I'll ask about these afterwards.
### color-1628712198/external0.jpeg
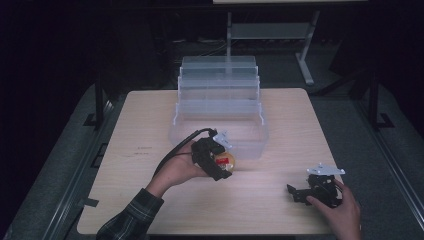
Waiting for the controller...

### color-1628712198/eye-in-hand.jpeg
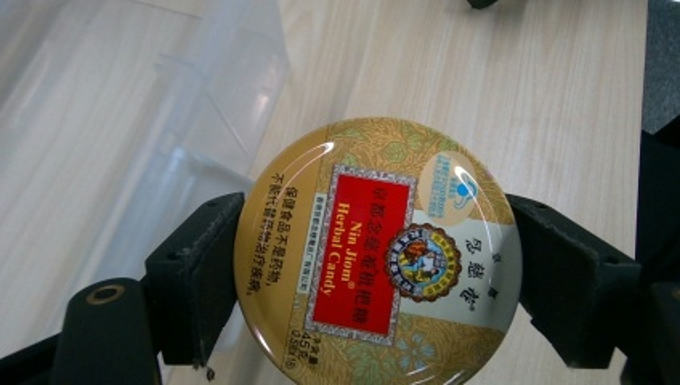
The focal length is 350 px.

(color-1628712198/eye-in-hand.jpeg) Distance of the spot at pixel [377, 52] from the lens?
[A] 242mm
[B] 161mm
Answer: A
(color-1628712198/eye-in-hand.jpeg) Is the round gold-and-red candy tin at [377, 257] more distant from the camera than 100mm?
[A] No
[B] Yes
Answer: A
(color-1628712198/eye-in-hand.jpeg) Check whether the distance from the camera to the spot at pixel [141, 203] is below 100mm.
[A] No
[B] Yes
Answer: A
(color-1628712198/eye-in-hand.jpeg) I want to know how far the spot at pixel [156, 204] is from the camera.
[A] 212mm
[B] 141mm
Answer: A
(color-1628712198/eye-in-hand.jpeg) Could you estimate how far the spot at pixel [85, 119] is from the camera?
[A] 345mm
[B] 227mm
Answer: B
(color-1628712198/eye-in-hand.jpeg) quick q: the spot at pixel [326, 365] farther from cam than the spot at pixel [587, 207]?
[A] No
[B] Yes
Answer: A
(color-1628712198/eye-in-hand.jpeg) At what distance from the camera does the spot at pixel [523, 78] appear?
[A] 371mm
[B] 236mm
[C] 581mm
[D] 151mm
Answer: B
